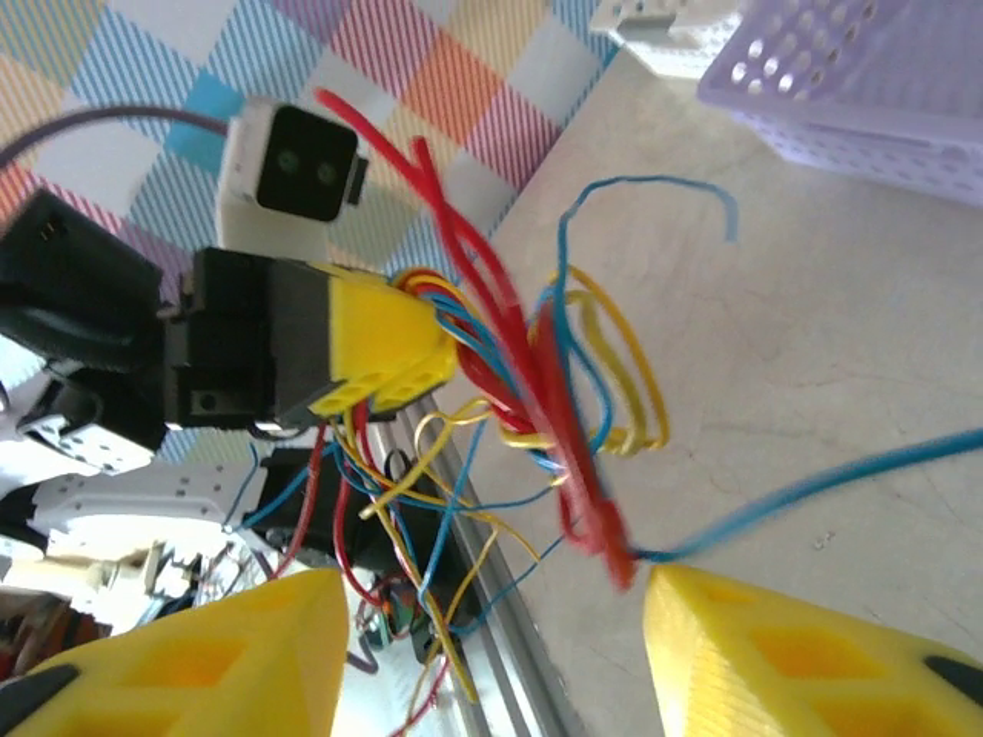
Question: Swinging the camera left or right would put the lilac basket at (862, 88) closer to the centre of view. Which is it?
Answer: right

Question: If the camera turned toward the white basket at (673, 37) and badly overshot, from which edge of the view would the white basket at (673, 37) leave, left or right?
Answer: left

